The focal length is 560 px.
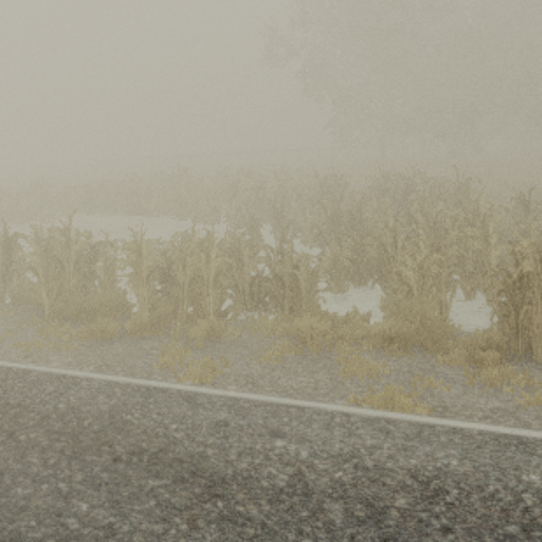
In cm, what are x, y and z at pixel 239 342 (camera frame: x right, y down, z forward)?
(-59, 115, 954)

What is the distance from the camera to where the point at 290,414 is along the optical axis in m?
6.91

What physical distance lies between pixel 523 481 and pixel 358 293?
320 inches

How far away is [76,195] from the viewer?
25020 mm

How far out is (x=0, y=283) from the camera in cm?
1192

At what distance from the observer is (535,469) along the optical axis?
5943mm

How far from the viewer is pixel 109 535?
478 cm

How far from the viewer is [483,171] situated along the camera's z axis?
30.4m

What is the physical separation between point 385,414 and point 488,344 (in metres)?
2.64

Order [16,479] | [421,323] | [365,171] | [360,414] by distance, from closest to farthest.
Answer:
[16,479]
[360,414]
[421,323]
[365,171]

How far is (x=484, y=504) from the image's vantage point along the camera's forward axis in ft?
17.7

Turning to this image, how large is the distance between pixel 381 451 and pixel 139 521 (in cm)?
252

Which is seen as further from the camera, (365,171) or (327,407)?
(365,171)

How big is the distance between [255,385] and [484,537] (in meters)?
3.62

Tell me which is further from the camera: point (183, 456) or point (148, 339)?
point (148, 339)

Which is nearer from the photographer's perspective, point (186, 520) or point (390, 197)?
point (186, 520)

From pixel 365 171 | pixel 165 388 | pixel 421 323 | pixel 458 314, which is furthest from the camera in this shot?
pixel 365 171

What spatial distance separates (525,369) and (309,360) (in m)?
2.77

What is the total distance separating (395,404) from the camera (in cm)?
739

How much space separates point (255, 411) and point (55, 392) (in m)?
2.71

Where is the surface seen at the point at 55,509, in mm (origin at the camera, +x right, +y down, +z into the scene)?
(-1961, 2125, 5062)
